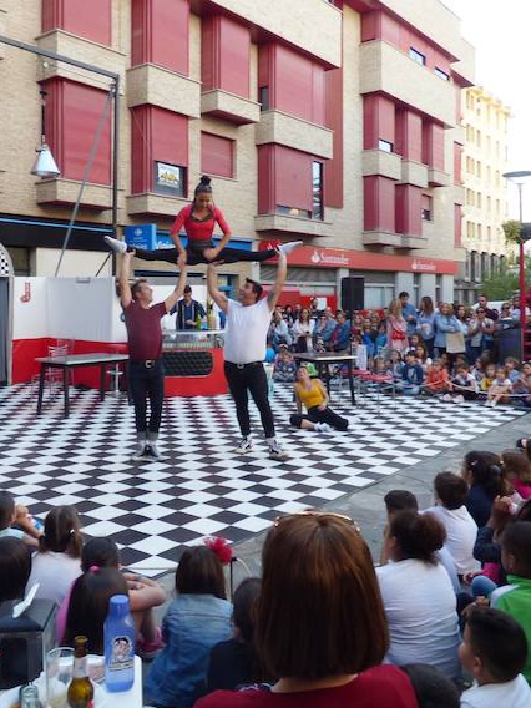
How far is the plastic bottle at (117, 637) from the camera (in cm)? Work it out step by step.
Endpoints: (119, 594), (119, 692)
True size ≈ 30.3 cm
Size in the image = 692 − 594 = 98 px
Focal length ≈ 660 px
Distance from the camera = focal length × true size ÷ size in the image = 660 × 30.3 ÷ 98 = 204.1 cm
